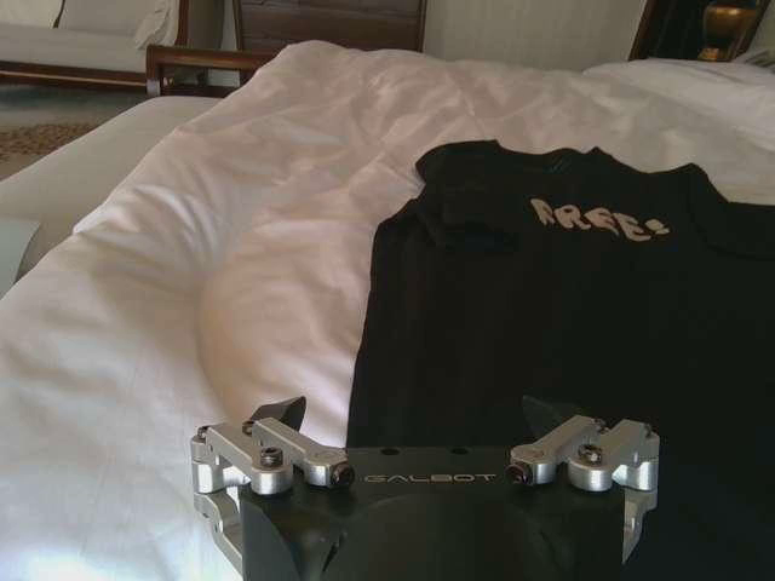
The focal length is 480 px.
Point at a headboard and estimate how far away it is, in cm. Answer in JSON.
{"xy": [270, 24], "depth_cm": 282.8}
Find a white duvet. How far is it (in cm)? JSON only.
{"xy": [222, 265], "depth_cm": 44.1}
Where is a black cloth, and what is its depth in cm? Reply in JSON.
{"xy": [566, 275], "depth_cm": 44.1}
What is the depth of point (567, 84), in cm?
139.9
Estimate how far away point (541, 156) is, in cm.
71.0
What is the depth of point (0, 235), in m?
0.621
